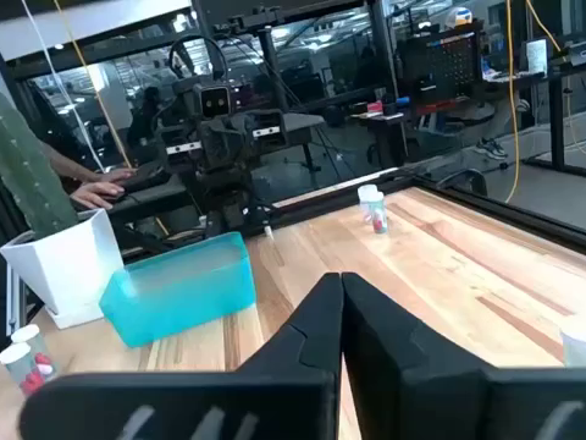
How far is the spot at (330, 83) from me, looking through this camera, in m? It's 3.439 meters away.
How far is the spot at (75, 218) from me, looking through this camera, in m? It's 0.597 meters away.
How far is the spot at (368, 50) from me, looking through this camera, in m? It's 3.320 meters away.
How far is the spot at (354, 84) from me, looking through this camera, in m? It's 3.435 meters away.
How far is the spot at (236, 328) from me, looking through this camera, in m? It's 0.467 meters away.
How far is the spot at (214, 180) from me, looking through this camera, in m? It's 0.728 meters away.
